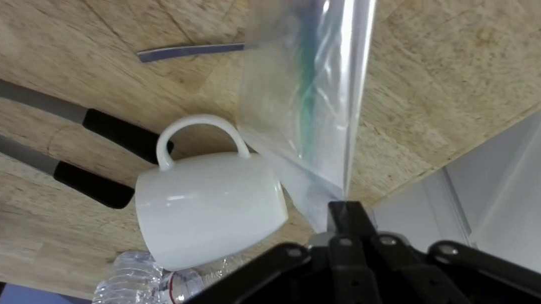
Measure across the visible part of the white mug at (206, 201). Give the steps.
Real size: about 12.0 cm
Endpoints: (170, 125), (232, 254)
Size in pixels = sqrt((232 - 170)^2 + (254 - 125)^2) = 143 px
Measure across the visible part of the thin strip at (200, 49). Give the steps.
Real size: about 7.9 cm
Endpoints: (137, 57), (245, 44)
Size in pixels = sqrt((245 - 137)^2 + (57 - 44)^2) = 109 px
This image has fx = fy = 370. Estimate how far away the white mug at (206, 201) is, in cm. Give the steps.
Distance from the camera = focal length * real size / size in pixels = 370 * 12.0 / 143 = 31.0 cm
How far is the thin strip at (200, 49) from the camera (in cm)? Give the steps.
Distance from the camera = focal length * real size / size in pixels = 370 * 7.9 / 109 = 26.8 cm
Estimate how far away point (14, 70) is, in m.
0.270
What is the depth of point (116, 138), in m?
0.297
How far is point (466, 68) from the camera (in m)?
0.272
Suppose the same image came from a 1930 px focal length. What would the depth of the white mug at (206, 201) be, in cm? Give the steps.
Distance from the camera = focal length * real size / size in pixels = 1930 * 12.0 / 143 = 162.0 cm
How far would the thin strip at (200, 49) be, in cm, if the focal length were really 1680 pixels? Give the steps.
Distance from the camera = focal length * real size / size in pixels = 1680 * 7.9 / 109 = 121.8 cm
